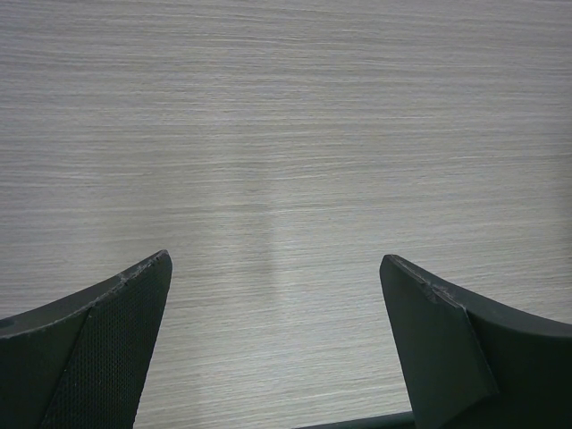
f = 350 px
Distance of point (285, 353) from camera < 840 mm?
Yes.

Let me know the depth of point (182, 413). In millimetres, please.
Around 338 mm.

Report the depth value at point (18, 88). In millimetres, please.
Roughly 349 mm from the viewpoint.

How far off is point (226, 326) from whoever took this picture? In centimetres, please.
Roughly 35.5 cm from the viewpoint.

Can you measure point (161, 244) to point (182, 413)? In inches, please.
The distance is about 6.5 in.

